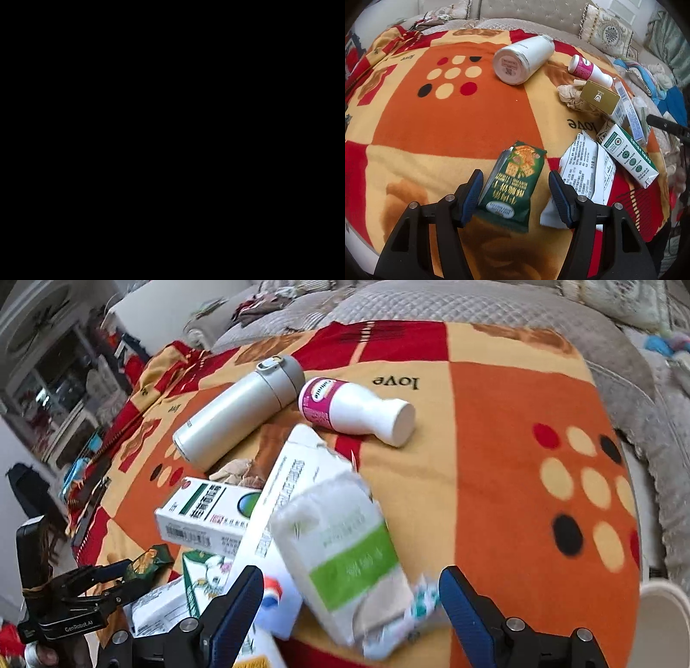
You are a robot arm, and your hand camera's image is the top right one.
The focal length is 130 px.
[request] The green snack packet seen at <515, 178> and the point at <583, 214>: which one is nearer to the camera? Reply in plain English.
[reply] When the green snack packet seen at <515, 178> and the point at <583, 214> are compared by distance to the camera, the closer is the point at <583, 214>.
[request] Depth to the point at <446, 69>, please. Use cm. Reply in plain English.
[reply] The point at <446, 69> is at a depth of 20.8cm.
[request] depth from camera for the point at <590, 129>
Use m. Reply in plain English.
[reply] The camera is separated from the point at <590, 129> by 0.186m.
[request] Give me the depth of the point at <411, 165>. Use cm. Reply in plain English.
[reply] The camera sees the point at <411, 165> at a depth of 11.5cm.
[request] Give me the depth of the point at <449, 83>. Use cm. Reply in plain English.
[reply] The distance between the lens and the point at <449, 83> is 18.8cm.
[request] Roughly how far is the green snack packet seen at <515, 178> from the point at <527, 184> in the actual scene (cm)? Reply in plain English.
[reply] Measured in 3D, the distance from the green snack packet seen at <515, 178> to the point at <527, 184> is 1.2cm.
